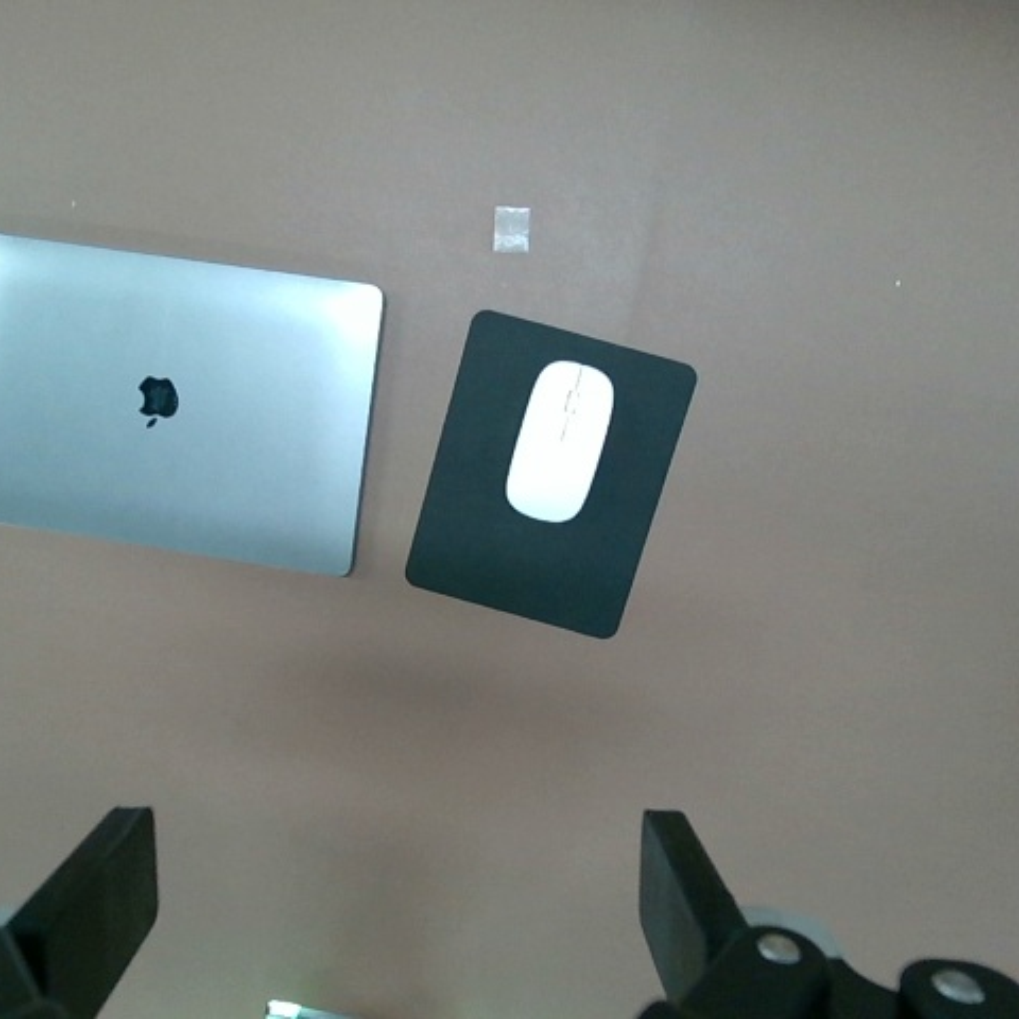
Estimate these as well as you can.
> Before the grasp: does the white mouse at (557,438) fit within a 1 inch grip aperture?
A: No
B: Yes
A
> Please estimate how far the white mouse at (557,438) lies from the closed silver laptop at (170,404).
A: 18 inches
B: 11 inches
B
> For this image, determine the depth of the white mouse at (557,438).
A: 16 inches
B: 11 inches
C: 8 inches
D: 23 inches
D
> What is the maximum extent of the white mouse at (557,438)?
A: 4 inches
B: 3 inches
A
